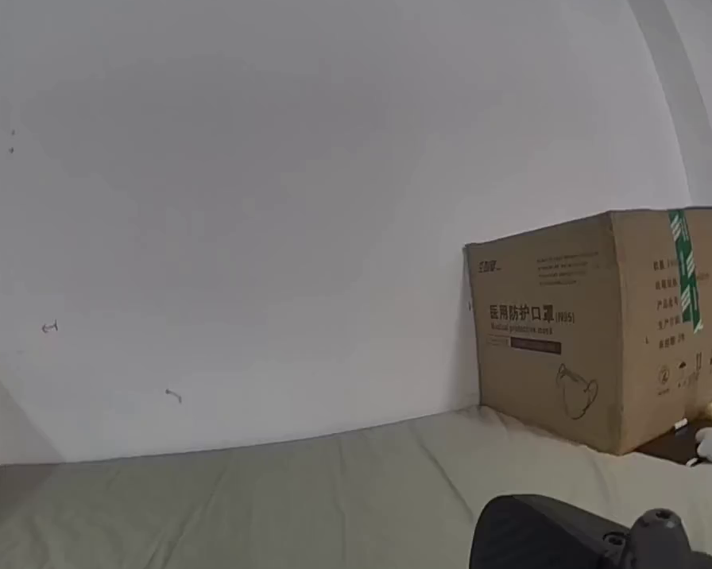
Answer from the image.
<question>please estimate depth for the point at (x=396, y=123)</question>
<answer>1381 mm</answer>
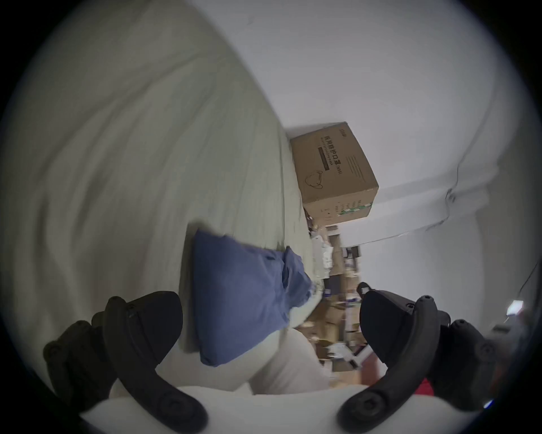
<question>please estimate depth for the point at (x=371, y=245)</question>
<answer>2943 mm</answer>
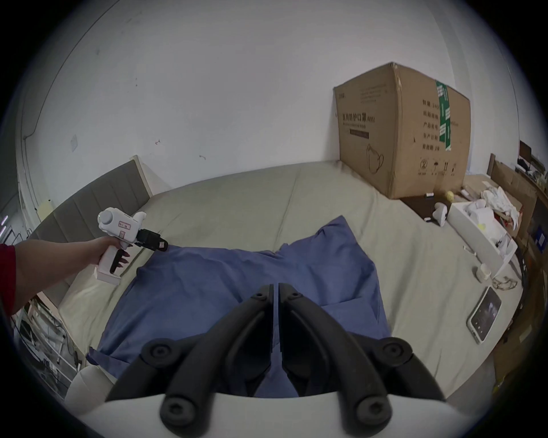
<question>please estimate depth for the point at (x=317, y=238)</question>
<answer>371 mm</answer>
